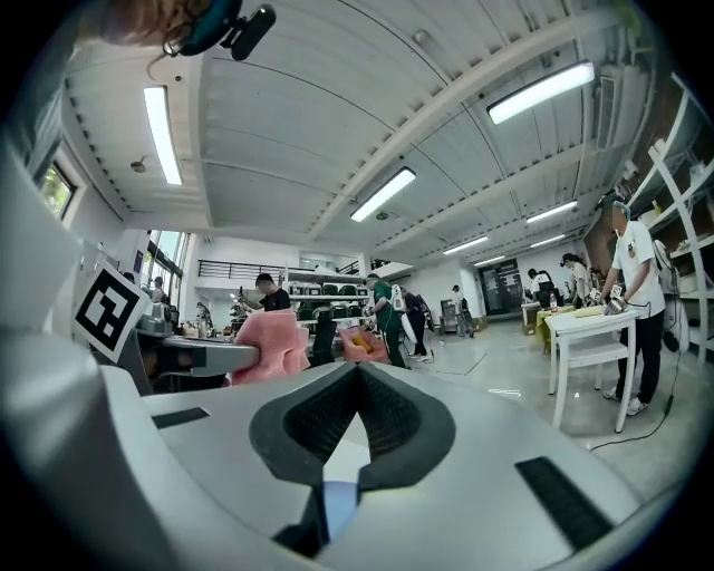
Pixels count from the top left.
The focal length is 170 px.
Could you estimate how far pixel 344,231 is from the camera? 3.68 m
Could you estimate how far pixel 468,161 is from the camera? 1.83 m
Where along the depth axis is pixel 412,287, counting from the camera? 5.87 m
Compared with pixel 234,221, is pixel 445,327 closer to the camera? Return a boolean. false
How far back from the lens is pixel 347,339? 2.66 m
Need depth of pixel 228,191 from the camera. 2.03 m
